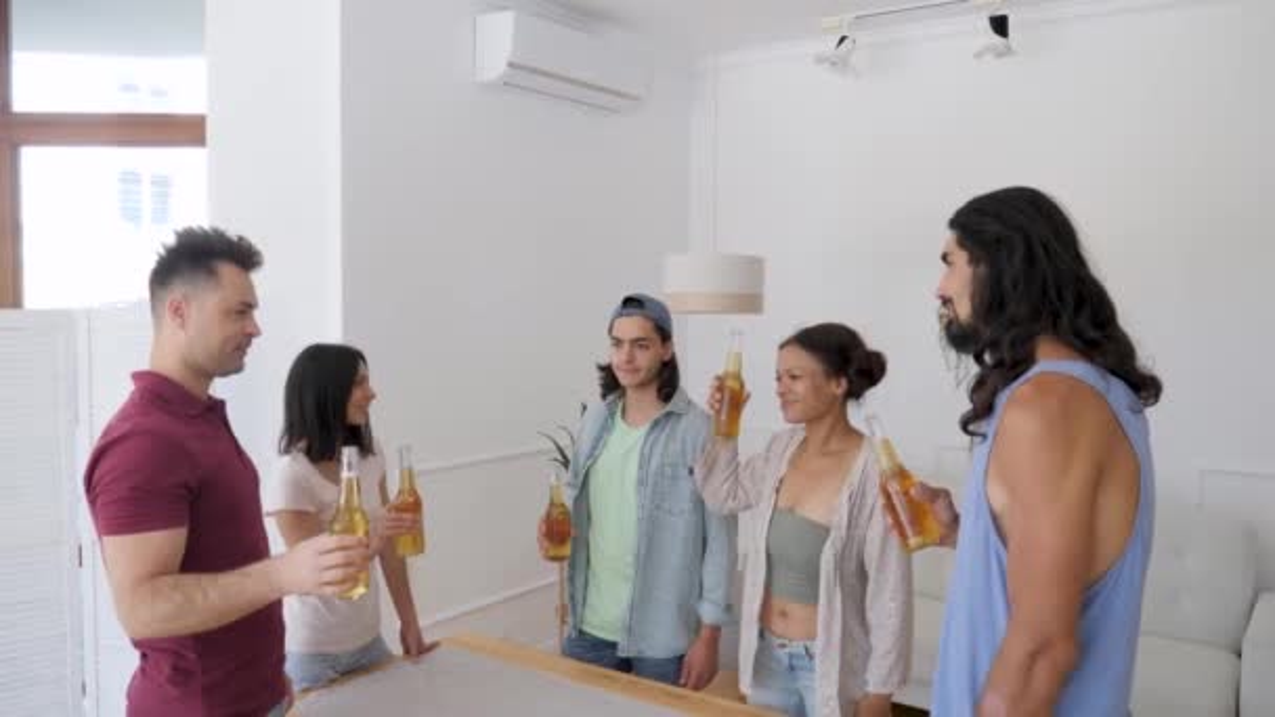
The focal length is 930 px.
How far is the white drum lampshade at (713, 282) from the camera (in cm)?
370.5
